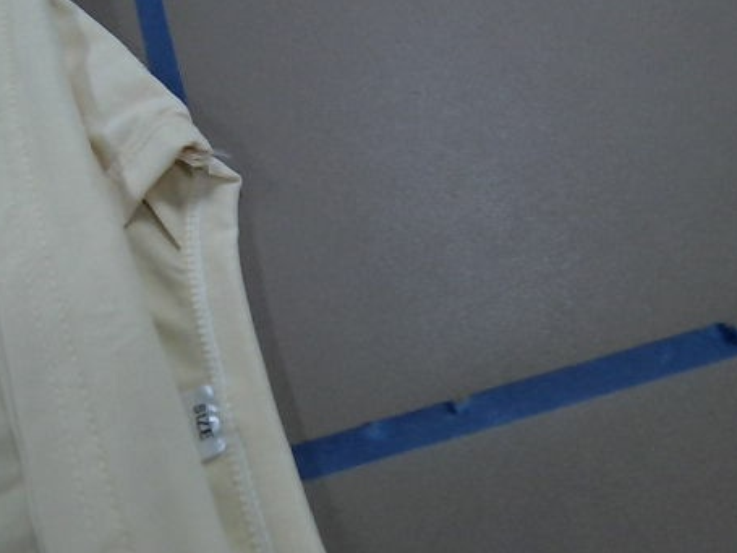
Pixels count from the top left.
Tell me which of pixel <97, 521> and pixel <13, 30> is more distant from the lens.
Pixel <13, 30>
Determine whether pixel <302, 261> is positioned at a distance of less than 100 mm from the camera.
No
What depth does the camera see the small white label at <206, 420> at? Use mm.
196 mm
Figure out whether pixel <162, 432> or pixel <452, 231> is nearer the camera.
Pixel <162, 432>
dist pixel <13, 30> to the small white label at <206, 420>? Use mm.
152 mm
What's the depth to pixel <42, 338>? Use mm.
196 mm
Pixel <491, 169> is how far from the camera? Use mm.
234 mm
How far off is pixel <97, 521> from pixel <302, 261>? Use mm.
91 mm
